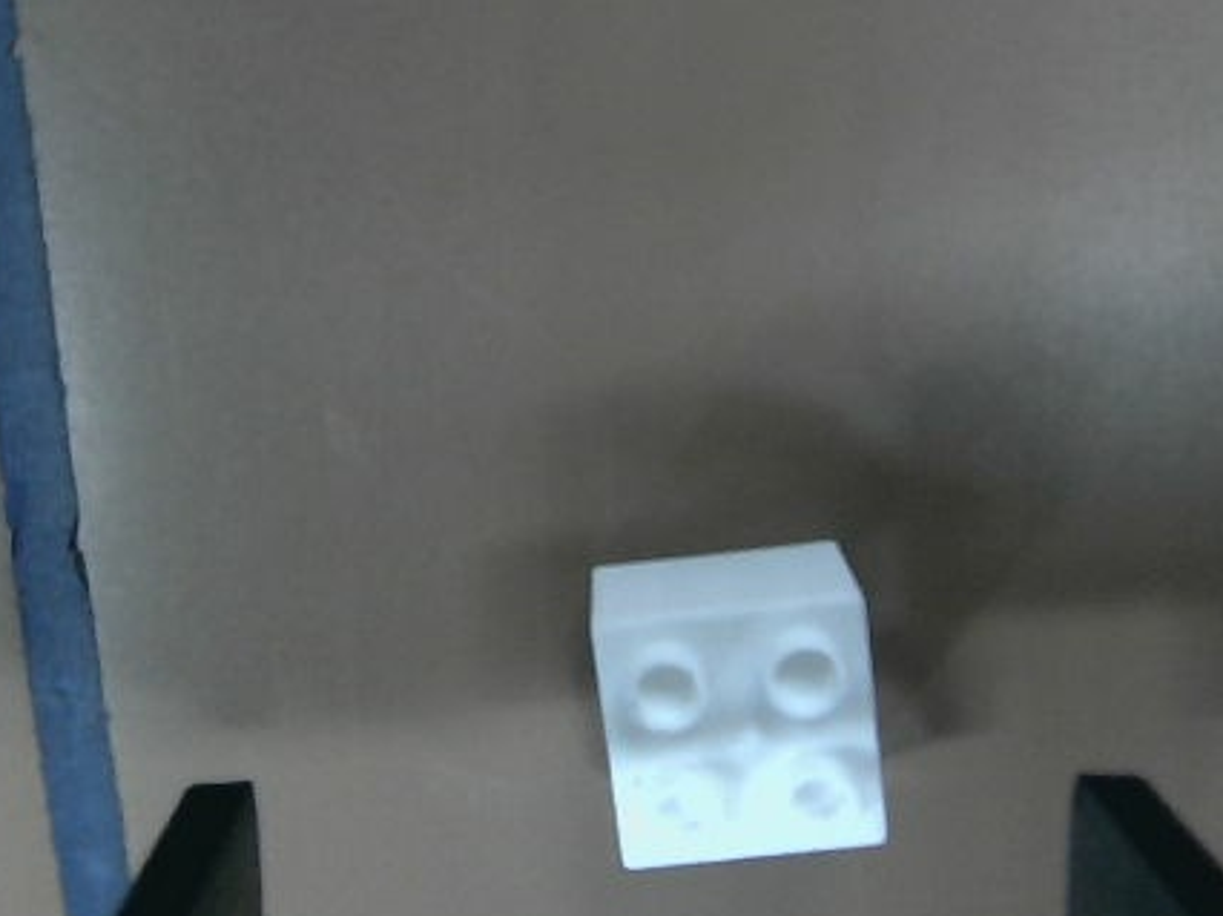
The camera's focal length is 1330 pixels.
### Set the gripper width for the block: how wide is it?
3.2 centimeters

